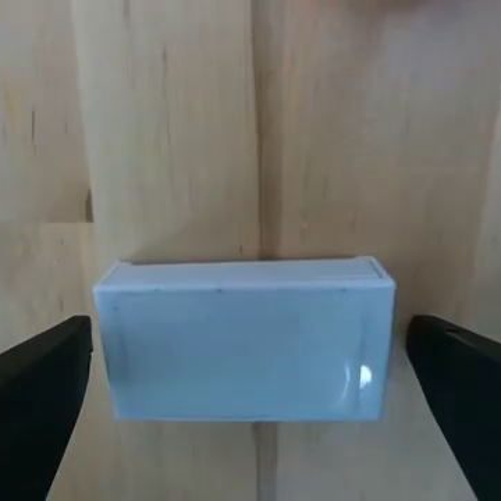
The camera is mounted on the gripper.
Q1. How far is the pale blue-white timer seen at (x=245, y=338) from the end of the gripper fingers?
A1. Around 1.9 centimeters

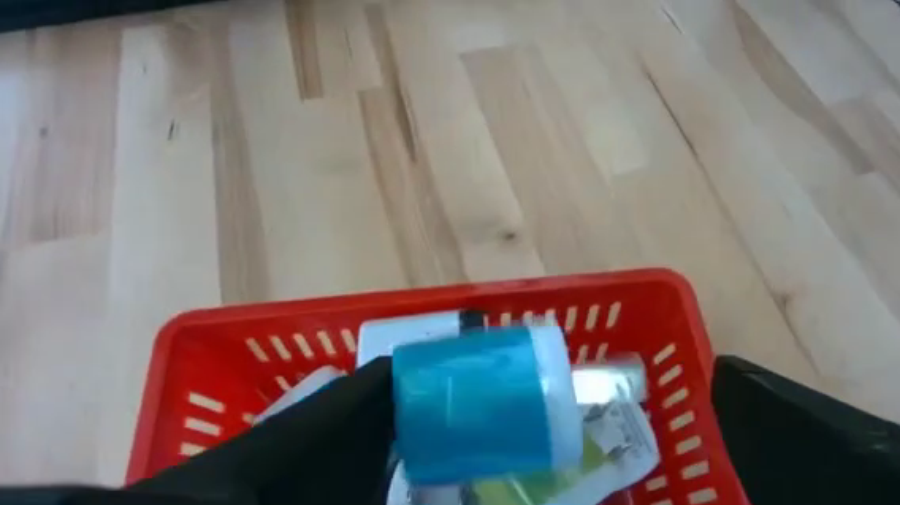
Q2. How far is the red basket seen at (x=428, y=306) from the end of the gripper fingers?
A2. Around 4.9 centimeters

